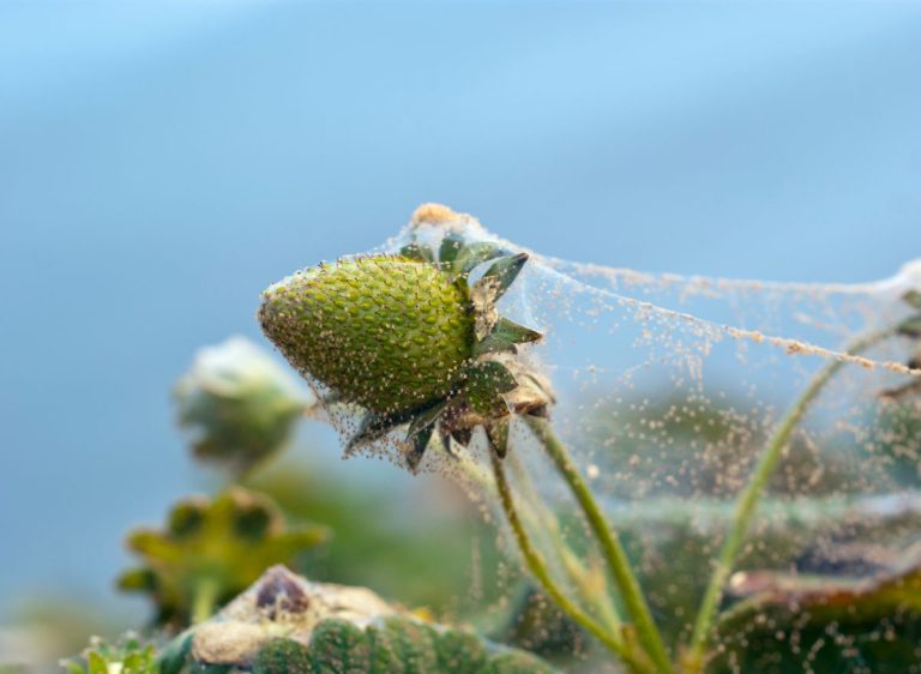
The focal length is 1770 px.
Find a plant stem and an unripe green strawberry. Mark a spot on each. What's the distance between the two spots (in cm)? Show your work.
Plant stem: pixel (757, 491), depth ≈ 22.4 cm
Unripe green strawberry: pixel (374, 331), depth ≈ 17.7 cm
Difference in the image plane ≈ 5.0 cm
Depth difference = 22.4 − 17.7 = 4.7 cm
Distance = √(difference in the image plane² + depth difference²) = √(5.0² + 4.7²) = 6.9 cm
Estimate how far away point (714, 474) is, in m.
0.233
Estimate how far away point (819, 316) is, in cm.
22.7
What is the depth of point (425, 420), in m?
0.183
